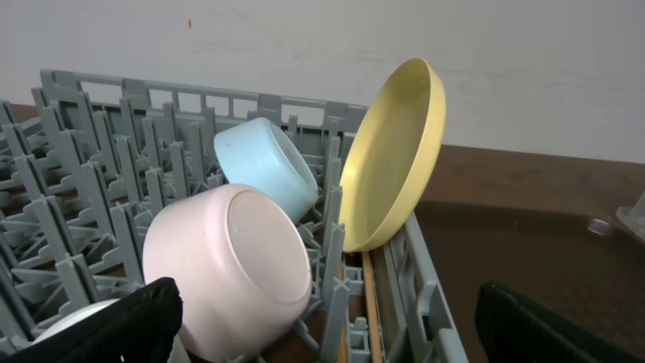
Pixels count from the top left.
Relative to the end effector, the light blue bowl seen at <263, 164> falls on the left.
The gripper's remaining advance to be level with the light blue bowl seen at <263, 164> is 18 centimeters.
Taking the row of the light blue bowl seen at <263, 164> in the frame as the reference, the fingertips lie below it.
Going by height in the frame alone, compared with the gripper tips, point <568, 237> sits higher.
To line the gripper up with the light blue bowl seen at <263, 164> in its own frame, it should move 5 centimeters to the left and 3 centimeters down.
